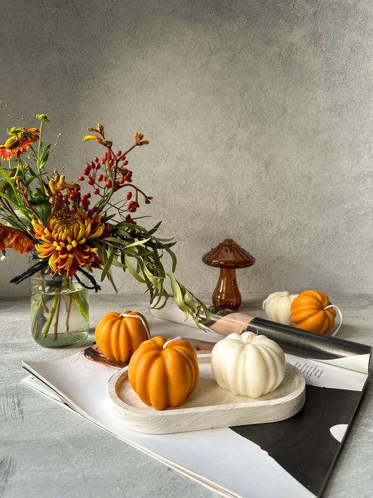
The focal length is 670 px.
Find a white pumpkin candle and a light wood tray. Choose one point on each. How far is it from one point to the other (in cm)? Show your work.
White pumpkin candle: at (248, 364), depth ≈ 61.7 cm
Light wood tray: at (206, 405), depth ≈ 61.6 cm
Difference in the image plane ≈ 5.3 cm
Depth difference = 61.7 - 61.6 = 0.1 cm
Total distance = √(difference in the image plane² + depth difference²) = √(5.3² + 0.1²) = 5.3 cm
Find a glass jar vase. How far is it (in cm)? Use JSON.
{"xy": [58, 310], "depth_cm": 74.6}
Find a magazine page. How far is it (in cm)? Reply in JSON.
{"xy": [277, 335], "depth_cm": 75.0}
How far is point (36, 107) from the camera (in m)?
0.923
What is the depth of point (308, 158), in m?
0.979
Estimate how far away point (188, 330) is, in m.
0.820
